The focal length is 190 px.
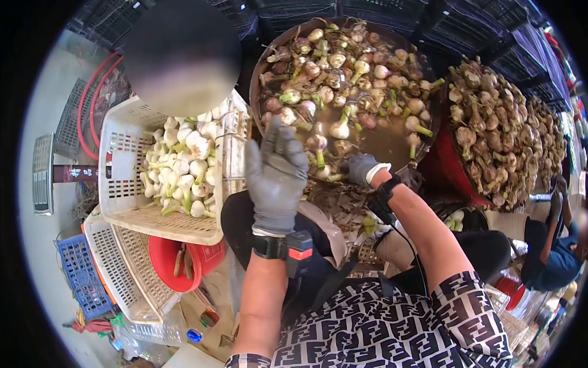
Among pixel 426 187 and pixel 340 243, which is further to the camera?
pixel 426 187

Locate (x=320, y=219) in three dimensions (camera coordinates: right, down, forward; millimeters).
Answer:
(80, 108, 575)

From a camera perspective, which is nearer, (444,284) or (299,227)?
(444,284)

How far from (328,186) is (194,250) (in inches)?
18.97

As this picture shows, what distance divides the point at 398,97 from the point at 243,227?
0.561m

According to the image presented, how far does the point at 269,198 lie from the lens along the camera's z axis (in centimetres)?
25.9

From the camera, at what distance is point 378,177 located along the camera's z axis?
354 millimetres

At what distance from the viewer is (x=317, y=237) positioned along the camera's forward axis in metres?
0.404

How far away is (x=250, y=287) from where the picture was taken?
27.0 cm

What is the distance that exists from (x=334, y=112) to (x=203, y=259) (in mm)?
634

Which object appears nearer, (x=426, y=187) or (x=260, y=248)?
(x=260, y=248)

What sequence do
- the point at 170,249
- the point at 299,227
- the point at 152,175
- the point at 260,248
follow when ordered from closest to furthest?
1. the point at 260,248
2. the point at 299,227
3. the point at 152,175
4. the point at 170,249

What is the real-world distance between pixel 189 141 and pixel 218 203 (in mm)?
231

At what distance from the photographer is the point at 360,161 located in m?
0.428

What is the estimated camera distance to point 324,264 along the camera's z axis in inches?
15.48

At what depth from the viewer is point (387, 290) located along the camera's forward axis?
0.295 metres

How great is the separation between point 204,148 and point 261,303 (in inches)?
14.18

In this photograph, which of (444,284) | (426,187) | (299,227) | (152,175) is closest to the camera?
(444,284)

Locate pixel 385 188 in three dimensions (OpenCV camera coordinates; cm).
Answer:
(17.1, 0.9, 32.9)

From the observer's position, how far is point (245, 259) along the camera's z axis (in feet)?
0.957

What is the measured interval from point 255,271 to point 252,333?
4.02 inches

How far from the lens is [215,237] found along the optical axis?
340 millimetres

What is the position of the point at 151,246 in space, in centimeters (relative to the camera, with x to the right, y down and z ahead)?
(-54.1, 22.9, 54.1)
